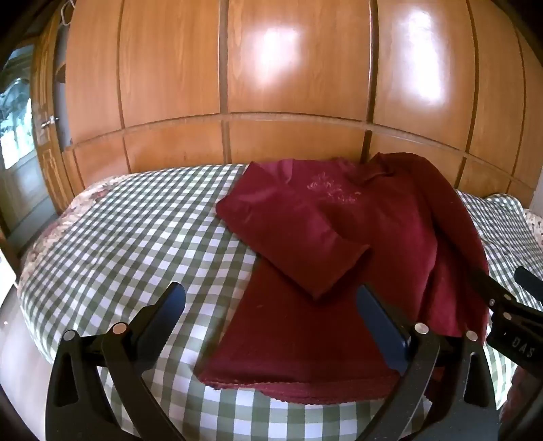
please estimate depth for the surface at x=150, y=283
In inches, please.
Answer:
Looks like 9.4 inches.
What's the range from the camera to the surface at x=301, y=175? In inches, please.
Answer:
Depth: 18.5 inches.
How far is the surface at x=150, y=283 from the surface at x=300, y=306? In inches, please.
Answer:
Close to 7.6 inches.
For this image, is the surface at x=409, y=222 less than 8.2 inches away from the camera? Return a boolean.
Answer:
false
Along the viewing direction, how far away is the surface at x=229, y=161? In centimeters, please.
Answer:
Looks like 61.2 centimeters.
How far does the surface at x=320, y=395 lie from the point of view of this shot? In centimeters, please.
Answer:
I'd estimate 12.9 centimeters.
